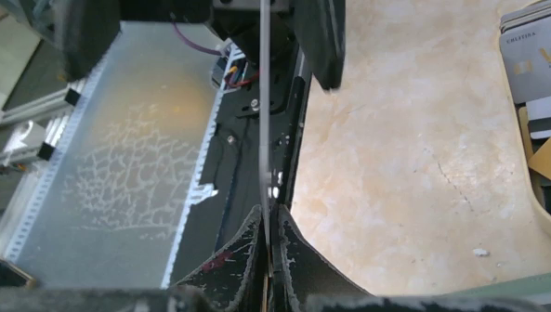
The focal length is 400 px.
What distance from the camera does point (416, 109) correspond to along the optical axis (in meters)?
0.364

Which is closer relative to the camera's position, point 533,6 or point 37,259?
point 533,6

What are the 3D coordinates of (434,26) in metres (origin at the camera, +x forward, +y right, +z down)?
(0.398, 0.159, -0.129)

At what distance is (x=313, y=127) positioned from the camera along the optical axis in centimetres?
42.3

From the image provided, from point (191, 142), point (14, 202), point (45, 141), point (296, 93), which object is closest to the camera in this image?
point (296, 93)

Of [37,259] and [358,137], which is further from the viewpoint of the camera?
[37,259]

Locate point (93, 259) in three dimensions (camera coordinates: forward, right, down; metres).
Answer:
(0.514, -0.233, 0.133)

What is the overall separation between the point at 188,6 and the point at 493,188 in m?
0.248

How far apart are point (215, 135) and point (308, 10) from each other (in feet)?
1.221

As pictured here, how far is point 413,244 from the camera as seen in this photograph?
307 mm

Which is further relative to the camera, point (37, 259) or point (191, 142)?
point (37, 259)

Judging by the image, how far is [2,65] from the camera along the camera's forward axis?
3.971 m

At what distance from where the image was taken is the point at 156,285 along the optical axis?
1.415 ft

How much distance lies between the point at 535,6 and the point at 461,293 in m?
0.211

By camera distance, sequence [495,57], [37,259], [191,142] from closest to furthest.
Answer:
[495,57] → [191,142] → [37,259]

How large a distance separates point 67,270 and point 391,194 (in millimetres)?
439

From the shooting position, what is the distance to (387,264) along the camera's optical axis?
0.311 metres

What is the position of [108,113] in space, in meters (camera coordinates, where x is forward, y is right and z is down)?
(0.687, -0.285, -0.072)

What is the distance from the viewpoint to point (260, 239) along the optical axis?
0.108m

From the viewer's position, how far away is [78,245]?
54.7 cm

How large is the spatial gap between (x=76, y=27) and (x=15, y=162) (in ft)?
2.578

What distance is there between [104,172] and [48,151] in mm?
198

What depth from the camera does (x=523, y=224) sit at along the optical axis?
0.271 metres
